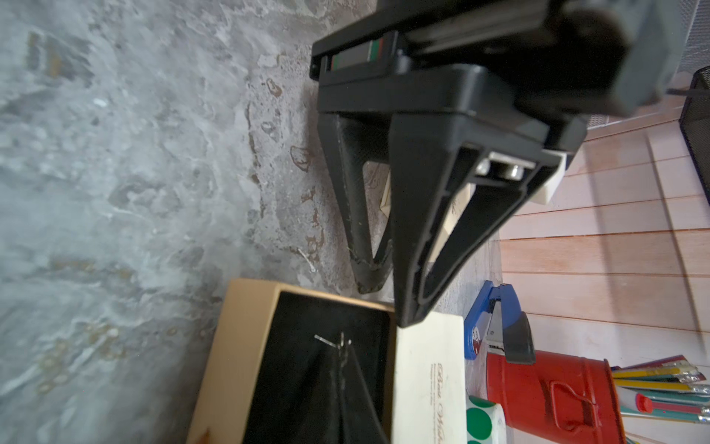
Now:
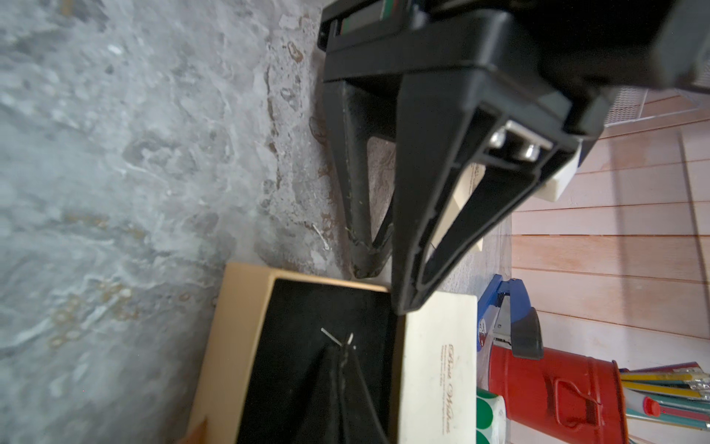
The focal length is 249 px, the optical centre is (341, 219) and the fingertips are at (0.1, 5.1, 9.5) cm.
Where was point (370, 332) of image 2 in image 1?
[362, 349]
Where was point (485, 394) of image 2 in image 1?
[483, 403]
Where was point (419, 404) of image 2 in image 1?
[411, 422]
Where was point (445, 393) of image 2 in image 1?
[435, 413]
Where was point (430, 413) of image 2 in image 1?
[422, 432]
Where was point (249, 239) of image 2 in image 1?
[235, 268]
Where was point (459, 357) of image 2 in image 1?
[448, 377]
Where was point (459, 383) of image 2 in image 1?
[448, 403]
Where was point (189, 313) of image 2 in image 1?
[177, 347]
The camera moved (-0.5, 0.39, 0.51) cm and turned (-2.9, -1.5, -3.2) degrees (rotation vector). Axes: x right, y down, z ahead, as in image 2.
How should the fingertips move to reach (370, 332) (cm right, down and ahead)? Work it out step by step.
Same point in image 1: (362, 349)
Lens distortion: small
With the camera's turn undone = (362, 349) rotated by (2.9, 1.5, 3.2) degrees = (361, 335)
Parallax in x = 361 - 370 = -9 px, too small to triangulate
Estimated depth ≈ 11.0 cm
Right of the camera ≈ 1.3 cm
Down from the camera ≈ 4.7 cm
Offset = (right, down, depth) - fingertips = (1.3, 4.7, 11.0) - (0.1, 5.1, 9.5) = (1.2, -0.4, 1.5) cm
Would the fingertips close on that exact spot? no
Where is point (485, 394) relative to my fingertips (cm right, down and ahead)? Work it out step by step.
Same point in image 1: (483, 403)
Lens distortion: small
With the camera's turn undone = (483, 403) rotated by (2.9, 1.5, 3.2) degrees = (476, 394)
Parallax in x = 476 - 485 = -9 px, too small to triangulate
Estimated depth ≈ 25.3 cm
Right of the camera ≈ 14.8 cm
Down from the camera ≈ 16.7 cm
Offset = (right, down, depth) - fingertips = (14.8, 16.7, 25.3) - (0.1, 5.1, 9.5) = (14.7, 11.6, 15.8) cm
Would the fingertips close on that exact spot? no
